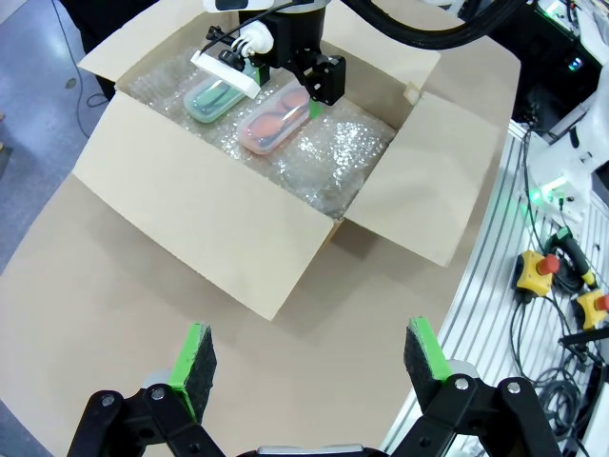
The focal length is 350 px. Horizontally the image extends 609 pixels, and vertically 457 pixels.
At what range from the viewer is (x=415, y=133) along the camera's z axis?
16.17 inches

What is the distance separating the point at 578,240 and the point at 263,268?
861 mm

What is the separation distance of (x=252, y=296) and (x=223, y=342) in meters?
0.091

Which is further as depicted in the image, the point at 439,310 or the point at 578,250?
the point at 578,250

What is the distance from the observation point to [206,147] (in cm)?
38.3

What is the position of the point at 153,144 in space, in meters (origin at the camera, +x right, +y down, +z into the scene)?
(-0.185, -0.110, 0.387)

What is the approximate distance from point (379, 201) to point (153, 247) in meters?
0.298

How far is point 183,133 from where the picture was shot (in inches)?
15.20

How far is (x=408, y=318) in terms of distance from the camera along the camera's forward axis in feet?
1.488

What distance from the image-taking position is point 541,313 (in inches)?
25.33

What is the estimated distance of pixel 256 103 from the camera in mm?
520

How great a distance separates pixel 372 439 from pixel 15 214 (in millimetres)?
1656

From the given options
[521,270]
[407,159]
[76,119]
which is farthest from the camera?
[76,119]

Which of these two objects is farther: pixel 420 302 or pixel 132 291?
pixel 420 302

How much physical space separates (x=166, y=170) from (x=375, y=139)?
0.316 m

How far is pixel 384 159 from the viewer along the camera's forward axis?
0.395m

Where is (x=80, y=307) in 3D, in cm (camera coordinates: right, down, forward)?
(-30.4, 10.0, 39.4)

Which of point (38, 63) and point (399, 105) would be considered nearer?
point (399, 105)

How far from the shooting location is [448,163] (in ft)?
1.269

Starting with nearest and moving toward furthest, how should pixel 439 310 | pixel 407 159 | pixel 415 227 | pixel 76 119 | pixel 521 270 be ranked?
pixel 415 227
pixel 407 159
pixel 439 310
pixel 521 270
pixel 76 119

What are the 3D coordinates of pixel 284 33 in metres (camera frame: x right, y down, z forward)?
(-0.020, -0.200, 0.306)

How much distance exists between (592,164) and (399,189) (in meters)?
0.608

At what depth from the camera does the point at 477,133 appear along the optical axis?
1.335 feet
